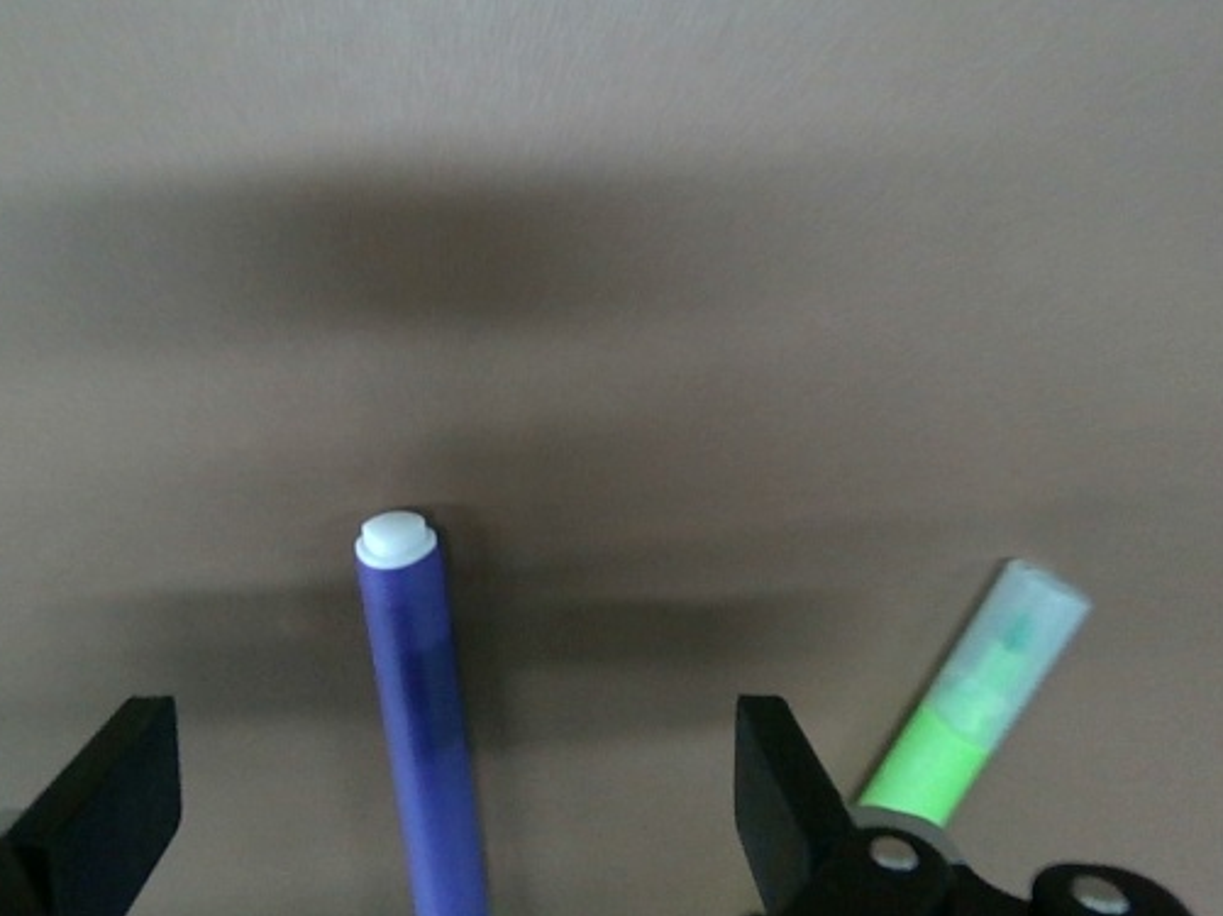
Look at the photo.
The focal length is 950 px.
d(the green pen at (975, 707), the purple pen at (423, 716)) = 11.1 centimeters.
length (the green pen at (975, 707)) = 5.8 centimeters.
